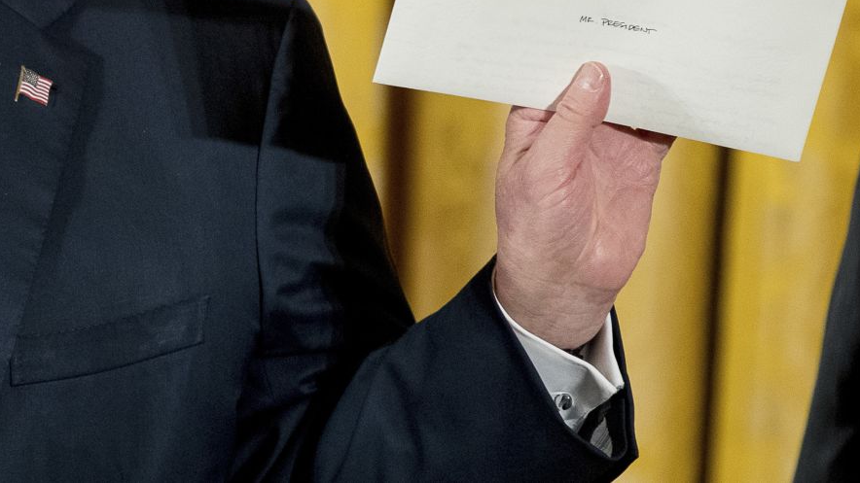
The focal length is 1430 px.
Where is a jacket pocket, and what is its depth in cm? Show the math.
Pixel: (108, 343)
Opposite edges: (12, 368), (204, 320)
Apparent size = sqrt((204 - 12)^2 + (368 - 320)^2) = 198 px
Physical size ≈ 11.6 cm
Distance = focal length * physical size / apparent size = 1430 * 11.6 / 198 = 83.8 cm
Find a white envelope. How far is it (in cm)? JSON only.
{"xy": [615, 20], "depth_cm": 77.0}
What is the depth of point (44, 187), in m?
0.800
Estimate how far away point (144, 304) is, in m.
0.856
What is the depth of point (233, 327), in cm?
88.1
